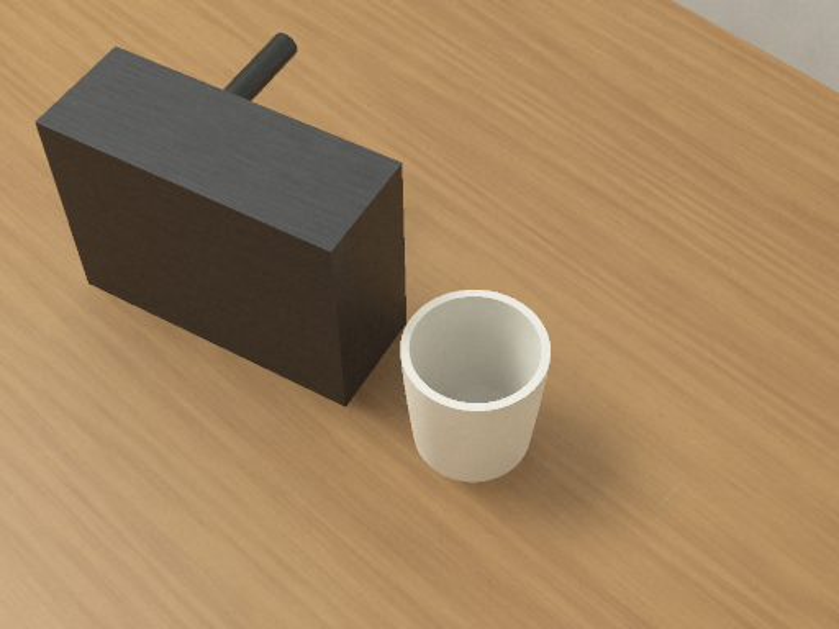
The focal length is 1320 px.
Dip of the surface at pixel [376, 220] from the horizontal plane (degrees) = 90
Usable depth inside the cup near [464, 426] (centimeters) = 5.7
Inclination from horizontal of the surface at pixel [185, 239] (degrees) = 90
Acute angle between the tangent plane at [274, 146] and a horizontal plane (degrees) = 0
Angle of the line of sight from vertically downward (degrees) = 38
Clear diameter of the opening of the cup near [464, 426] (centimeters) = 5.2
